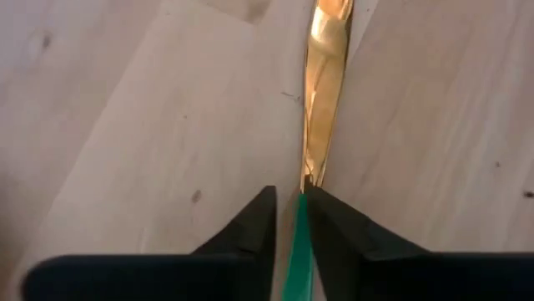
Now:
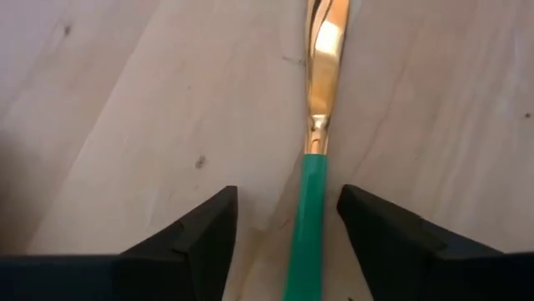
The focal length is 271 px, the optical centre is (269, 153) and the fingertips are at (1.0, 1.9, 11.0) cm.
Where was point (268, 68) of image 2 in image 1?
[266, 105]
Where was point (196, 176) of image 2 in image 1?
[192, 210]
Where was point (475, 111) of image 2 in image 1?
[454, 159]
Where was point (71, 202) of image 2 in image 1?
[59, 233]
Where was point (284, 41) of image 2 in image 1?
[282, 75]
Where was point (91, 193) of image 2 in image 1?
[81, 224]
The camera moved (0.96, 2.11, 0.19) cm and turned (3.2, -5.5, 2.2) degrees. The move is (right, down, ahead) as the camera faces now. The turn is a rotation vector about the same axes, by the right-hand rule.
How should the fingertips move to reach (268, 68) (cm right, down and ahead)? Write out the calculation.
In image 1: (266, 105)
Lens distortion: small
Corrected for the turn = (266, 105) rotated by (-3.2, 5.5, -2.2) degrees = (290, 120)
Parallax in y = 120 - 68 = 52 px
Pixels from centre = 120 - 153 = -33 px
Depth = (focal length × move down - pixels from centre × move ahead) / parallax = (271 × 2.11 - (-33) × 0.19) / 52 = (571.81 - (-6.27)) / 52 = 578.08 / 52 = 11.1 cm
Right of the camera = (x - centre x) × depth / focal length = (268 - 269) × 11.1 / 271 = 0.0 cm
Down from the camera = (y - centre y) × depth / focal length = (68 - 153) × 11.1 / 271 = -3.5 cm
From the fingertips = (right, down, depth) - fingertips = (0.0, -3.5, 11.1) - (1.0, 1.9, 11.0) = (-1.0, -5.4, 0.1) cm
Would the fingertips close on that exact spot? no
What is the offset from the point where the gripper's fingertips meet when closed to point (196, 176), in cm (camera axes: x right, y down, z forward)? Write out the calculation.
In image 1: (192, 210)
Lens distortion: small
Corrected for the turn = (192, 210) rotated by (-3.2, 5.5, -2.2) degrees = (221, 227)
Parallax in y = 227 - 176 = 51 px
Pixels from centre = 227 - 153 = 74 px
Depth = (focal length × move down - pixels from centre × move ahead) / parallax = (271 × 2.11 - 74 × 0.19) / 51 = (571.81 - 14.06) / 51 = 557.75 / 51 = 10.9 cm
Right of the camera = (x - centre x) × depth / focal length = (196 - 269) × 10.9 / 271 = -2.9 cm
Down from the camera = (y - centre y) × depth / focal length = (176 - 153) × 10.9 / 271 = 0.9 cm
From the fingertips = (right, down, depth) - fingertips = (-2.9, 0.9, 10.9) - (1.0, 1.9, 11.0) = (-3.9, -1.0, -0.1) cm
Would the fingertips close on that exact spot? maybe
